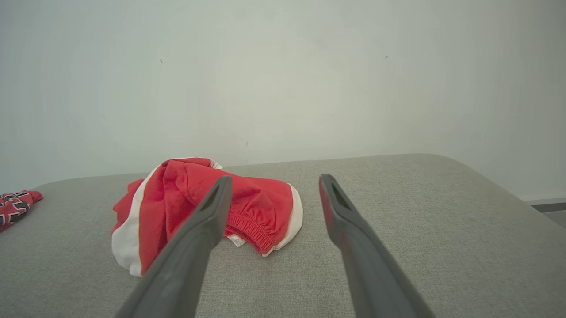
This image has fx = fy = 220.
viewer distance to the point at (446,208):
30.5 centimeters.
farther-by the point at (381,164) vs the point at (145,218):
22.0 centimeters.
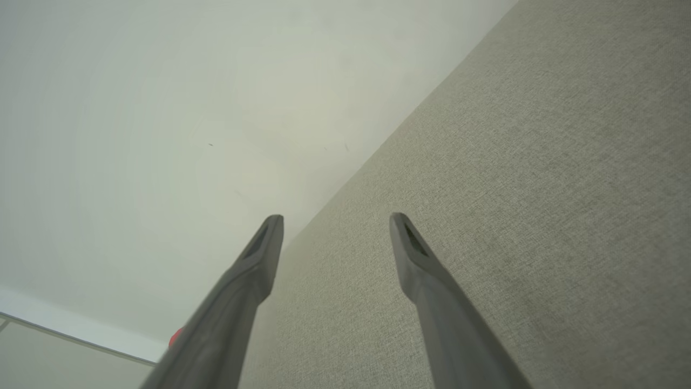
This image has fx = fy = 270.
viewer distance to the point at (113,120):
55.9 centimeters.
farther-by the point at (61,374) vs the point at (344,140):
22.5 centimeters.
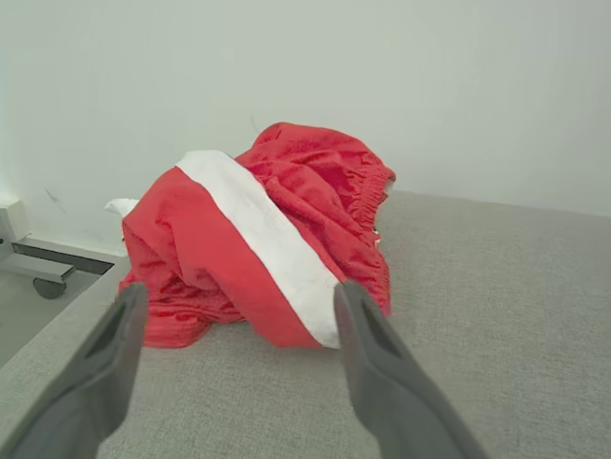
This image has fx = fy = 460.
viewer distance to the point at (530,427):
25.7 centimeters.
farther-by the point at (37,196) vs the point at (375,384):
81.0 centimeters.
